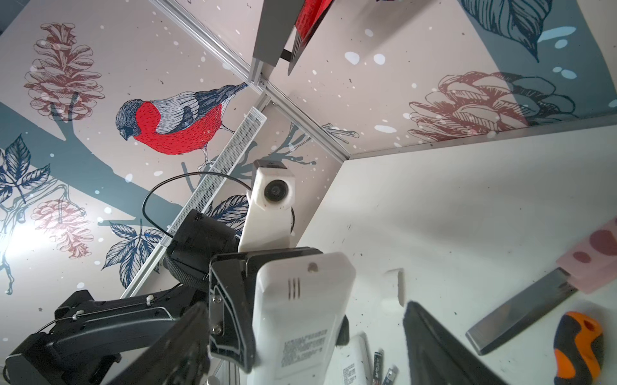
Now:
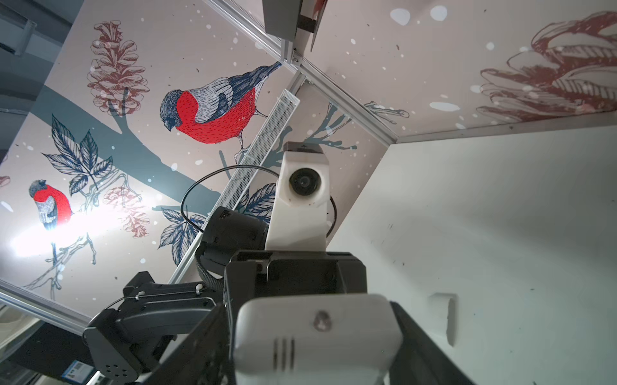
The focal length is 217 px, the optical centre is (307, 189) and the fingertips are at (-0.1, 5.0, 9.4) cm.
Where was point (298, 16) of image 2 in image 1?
[282, 49]
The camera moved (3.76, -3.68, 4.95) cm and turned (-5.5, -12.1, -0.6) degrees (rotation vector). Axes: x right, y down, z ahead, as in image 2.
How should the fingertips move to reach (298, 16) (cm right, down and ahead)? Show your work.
In image 1: (282, 49)
Lens distortion: small
With the camera's turn undone = (282, 49) rotated by (5.5, 12.1, 0.6) degrees = (330, 18)
Disparity in x = 330 - 298 = 32 px
Pixels from centre = 330 - 307 = 23 px
Depth = (focal length * move right - pixels from centre * move ahead) / disparity = (217 * 3.76 - 23 * 4.95) / 32 = (815.92 - 113.85) / 32 = 702.07 / 32 = 21.9 cm
Right of the camera ≈ -1.0 cm
Down from the camera ≈ -16.4 cm
From the fingertips = (right, down, depth) - fingertips = (-1.0, -16.4, 21.9) - (-0.1, 5.0, 9.4) = (-0.9, -21.4, 12.5) cm
Between the fingers? no
